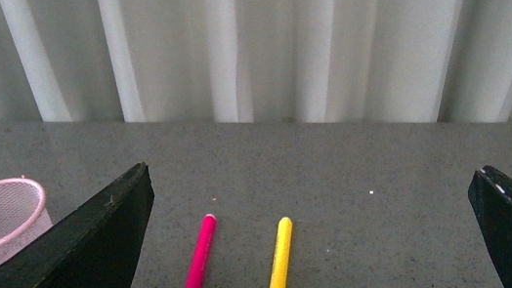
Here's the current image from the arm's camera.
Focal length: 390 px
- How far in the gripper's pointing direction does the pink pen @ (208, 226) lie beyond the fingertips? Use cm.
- around 22.7 cm
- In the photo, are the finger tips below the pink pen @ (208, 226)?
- no
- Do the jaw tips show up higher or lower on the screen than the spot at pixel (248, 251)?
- higher
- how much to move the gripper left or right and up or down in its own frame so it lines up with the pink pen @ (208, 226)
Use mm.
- left by 82 mm, down by 286 mm
